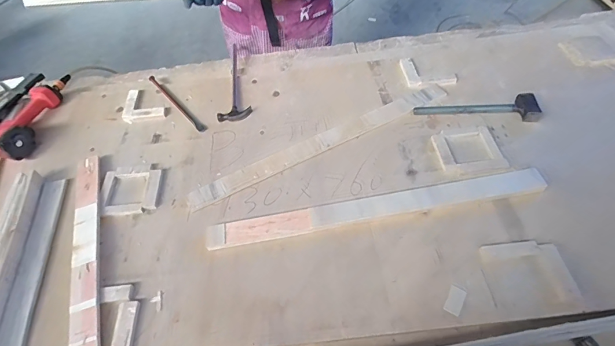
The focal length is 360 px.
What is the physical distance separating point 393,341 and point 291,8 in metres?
0.950

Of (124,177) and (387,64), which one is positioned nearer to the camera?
(124,177)

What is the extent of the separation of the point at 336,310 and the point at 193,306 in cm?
28.4

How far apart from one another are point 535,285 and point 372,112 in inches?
21.79

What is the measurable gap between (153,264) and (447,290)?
0.611 metres

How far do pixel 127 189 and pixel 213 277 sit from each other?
0.337 metres

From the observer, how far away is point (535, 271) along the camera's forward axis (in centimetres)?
71.0

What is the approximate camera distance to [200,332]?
695mm

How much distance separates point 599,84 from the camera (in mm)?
1010

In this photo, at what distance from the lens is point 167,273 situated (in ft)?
2.503

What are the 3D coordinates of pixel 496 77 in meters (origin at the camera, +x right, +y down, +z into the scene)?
(0.554, -0.279, 1.058)

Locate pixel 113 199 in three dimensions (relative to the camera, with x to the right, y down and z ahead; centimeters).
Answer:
(-47.2, 6.5, 87.7)

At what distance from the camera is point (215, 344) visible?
0.685m

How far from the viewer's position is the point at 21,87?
109.3 centimetres

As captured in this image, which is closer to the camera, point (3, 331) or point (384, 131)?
point (3, 331)

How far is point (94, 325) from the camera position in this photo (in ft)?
2.261

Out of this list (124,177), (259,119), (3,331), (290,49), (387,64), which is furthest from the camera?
(290,49)

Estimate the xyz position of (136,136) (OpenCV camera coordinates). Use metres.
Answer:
(-0.473, -0.102, 1.001)

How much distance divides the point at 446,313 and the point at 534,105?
622 millimetres

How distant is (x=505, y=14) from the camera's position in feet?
8.025

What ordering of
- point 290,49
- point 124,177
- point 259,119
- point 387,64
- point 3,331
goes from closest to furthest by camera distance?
1. point 3,331
2. point 124,177
3. point 259,119
4. point 387,64
5. point 290,49

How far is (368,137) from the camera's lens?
3.104ft
